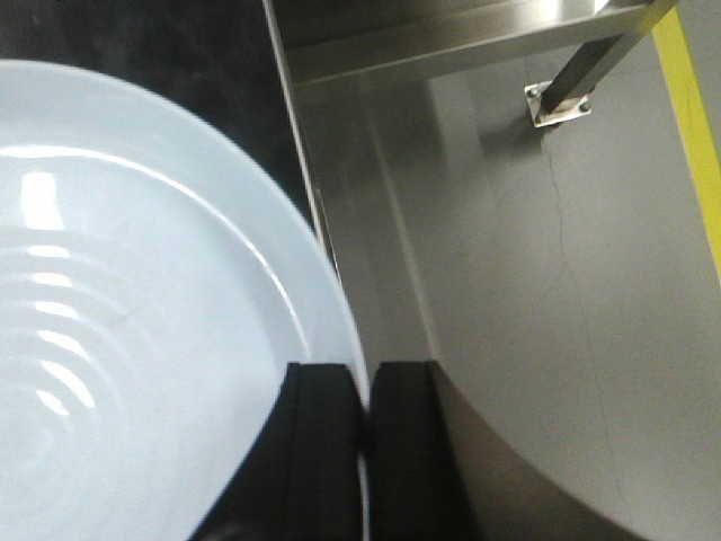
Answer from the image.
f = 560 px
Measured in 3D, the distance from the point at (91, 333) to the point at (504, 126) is 0.955 m.
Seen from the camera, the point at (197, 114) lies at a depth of 0.183 m.
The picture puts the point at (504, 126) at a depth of 1.015 m.
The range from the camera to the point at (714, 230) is 0.981 m.
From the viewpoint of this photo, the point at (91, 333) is 0.156 m away.
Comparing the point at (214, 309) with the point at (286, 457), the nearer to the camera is the point at (286, 457).
